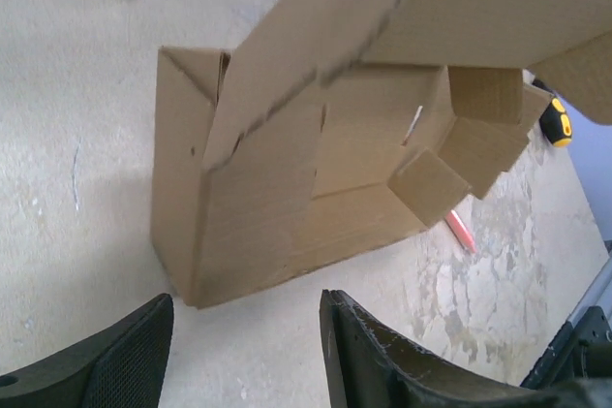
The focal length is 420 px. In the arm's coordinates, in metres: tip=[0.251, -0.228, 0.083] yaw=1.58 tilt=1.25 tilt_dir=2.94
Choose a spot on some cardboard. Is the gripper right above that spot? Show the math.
Cardboard: at (292, 184)
Spot straight below the gripper: (209, 310)
Offset right in the picture ≈ 0.009 m
Offset up in the picture ≈ 0.042 m
Picture right, in the arm's axes = (cos(yaw), sin(yaw)) = (cos(1.58), sin(1.58)) = (-0.009, 1.000)
Picture up, in the arm's axes = (-sin(yaw), cos(yaw)) = (-1.000, -0.009)
Move = offset right × picture right + offset up × picture up = 0.009 × (-0.009, 1.000) + 0.042 × (-1.000, -0.009) = (-0.042, 0.009) m
Goal = tip + move = (0.251, -0.228) + (-0.042, 0.009) = (0.209, -0.219) m
Distance to move = √((-0.042)² + 0.009²) = 0.043 m
Lined up (within 0.02 m)? 0.043 ≥ 0.02, so no
